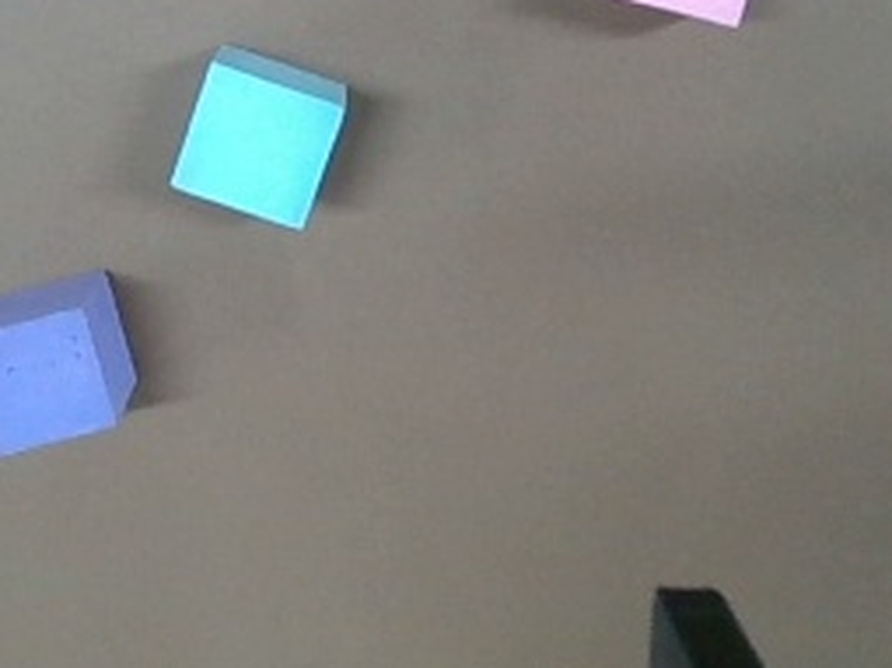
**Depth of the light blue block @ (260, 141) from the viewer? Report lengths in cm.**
59.5 centimeters

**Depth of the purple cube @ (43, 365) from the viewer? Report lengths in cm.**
61.4 centimeters

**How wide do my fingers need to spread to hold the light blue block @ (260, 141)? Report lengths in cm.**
6.3 centimeters

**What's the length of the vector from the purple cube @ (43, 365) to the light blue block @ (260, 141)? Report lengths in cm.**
14.3 centimeters

